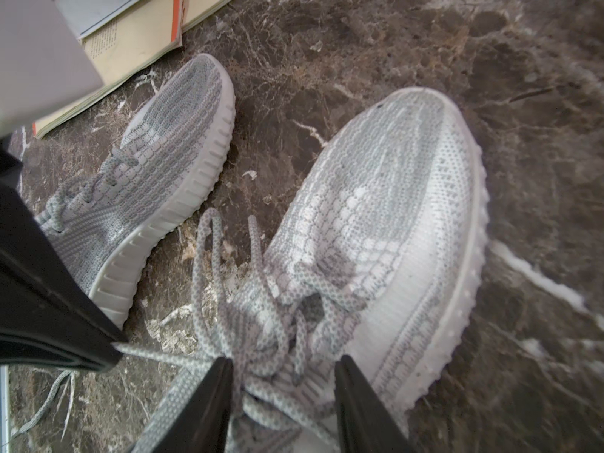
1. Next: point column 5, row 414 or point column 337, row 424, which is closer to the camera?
point column 337, row 424
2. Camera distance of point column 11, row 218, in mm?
74
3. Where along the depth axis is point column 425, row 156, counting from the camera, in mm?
115
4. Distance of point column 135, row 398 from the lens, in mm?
178
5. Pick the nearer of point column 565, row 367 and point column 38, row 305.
point column 38, row 305
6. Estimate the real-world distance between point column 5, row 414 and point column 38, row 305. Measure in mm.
290
